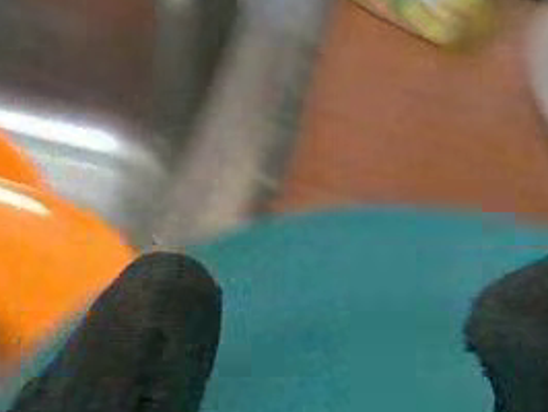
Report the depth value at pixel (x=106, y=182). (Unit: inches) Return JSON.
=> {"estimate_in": 19.0}
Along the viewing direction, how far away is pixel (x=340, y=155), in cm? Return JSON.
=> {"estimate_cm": 32.1}
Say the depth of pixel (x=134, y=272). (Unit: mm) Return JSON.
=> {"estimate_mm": 95}
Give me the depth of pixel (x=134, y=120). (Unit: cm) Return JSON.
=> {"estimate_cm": 48.7}
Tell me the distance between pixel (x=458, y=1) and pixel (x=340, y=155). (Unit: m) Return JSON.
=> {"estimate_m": 0.121}
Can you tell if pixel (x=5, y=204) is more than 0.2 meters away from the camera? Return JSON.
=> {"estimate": true}
